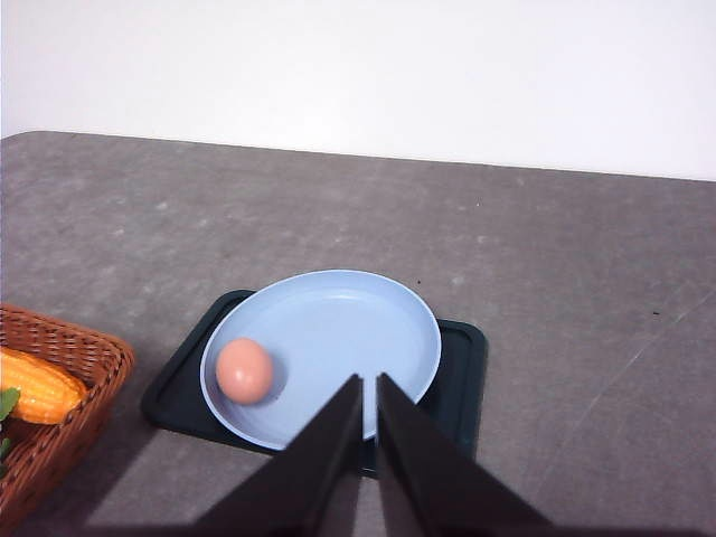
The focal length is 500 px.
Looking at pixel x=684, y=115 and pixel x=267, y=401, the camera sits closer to pixel x=267, y=401.
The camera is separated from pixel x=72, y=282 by 21.8 inches.
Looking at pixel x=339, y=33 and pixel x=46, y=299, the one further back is pixel x=339, y=33.
